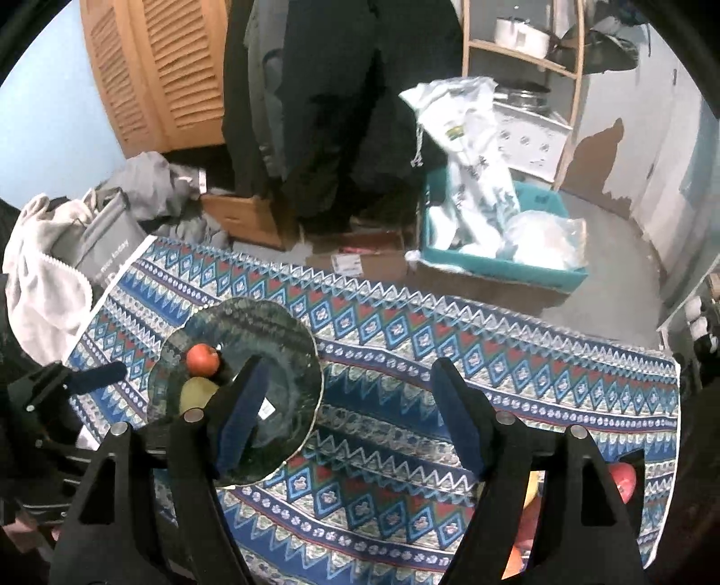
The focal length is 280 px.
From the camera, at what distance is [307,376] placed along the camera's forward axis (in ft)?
0.957

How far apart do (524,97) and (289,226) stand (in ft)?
2.737

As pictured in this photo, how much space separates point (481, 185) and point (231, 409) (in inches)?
19.58

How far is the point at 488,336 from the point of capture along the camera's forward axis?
0.318 meters

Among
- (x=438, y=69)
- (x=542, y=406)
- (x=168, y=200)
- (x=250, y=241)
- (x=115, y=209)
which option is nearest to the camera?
(x=542, y=406)

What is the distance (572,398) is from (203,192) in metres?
1.138

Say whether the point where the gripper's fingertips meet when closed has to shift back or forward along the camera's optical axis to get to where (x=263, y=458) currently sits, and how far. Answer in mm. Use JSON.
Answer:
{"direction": "forward", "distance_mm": 108}

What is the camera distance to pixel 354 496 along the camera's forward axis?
221 millimetres

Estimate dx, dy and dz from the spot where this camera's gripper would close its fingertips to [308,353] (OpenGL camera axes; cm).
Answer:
(-4.4, -3.1, -17.0)

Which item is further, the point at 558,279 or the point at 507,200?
the point at 507,200

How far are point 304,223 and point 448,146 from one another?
1.916 ft

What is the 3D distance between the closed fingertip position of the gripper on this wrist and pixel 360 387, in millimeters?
178

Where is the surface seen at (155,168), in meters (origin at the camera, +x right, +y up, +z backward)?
(-0.594, 0.380, -0.642)

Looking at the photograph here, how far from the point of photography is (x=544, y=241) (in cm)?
43.2

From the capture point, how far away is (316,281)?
392mm

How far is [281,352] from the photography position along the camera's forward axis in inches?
13.05

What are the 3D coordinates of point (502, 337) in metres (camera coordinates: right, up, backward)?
(0.198, -0.060, -0.315)

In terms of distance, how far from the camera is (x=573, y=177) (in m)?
1.078

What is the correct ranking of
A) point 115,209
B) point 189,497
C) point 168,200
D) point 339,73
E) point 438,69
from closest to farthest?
point 189,497 → point 339,73 → point 438,69 → point 115,209 → point 168,200

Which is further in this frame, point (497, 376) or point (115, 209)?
point (115, 209)

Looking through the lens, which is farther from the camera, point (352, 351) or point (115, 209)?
point (115, 209)

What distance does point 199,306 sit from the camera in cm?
40.3

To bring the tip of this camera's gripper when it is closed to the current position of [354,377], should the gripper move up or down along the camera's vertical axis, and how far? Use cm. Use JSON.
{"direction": "down", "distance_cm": 6.1}

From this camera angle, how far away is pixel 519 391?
283 millimetres

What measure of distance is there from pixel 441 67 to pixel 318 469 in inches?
27.80

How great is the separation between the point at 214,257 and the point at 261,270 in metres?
0.102

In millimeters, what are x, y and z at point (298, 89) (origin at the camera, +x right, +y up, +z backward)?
(-85, 344, -378)
